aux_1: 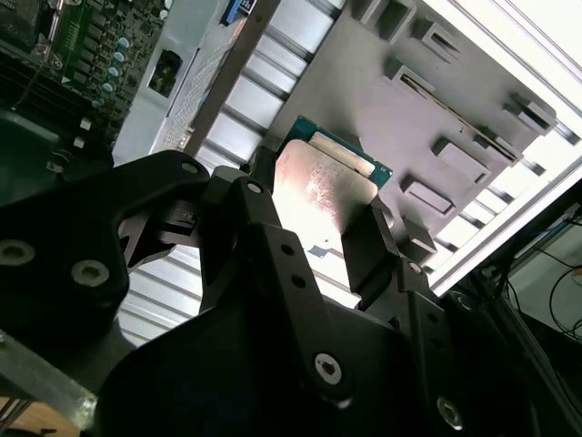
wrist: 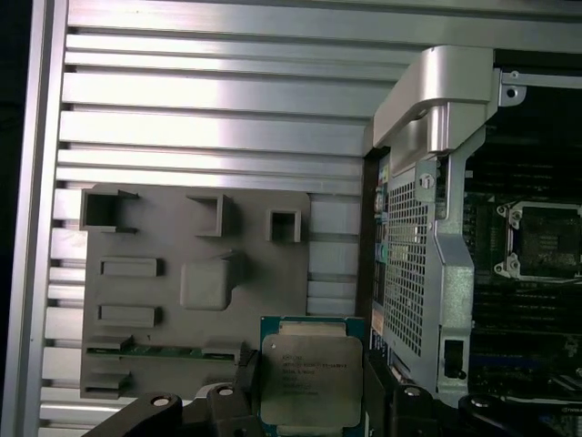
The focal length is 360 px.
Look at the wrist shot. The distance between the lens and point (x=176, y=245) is 0.354m.
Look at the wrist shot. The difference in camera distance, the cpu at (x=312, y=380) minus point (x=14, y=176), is -1.130m.
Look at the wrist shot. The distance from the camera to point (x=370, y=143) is 0.318m.
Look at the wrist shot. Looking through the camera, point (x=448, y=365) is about 0.189m away.
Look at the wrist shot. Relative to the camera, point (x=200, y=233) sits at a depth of 0.319m.
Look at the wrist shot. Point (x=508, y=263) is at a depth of 0.337m.
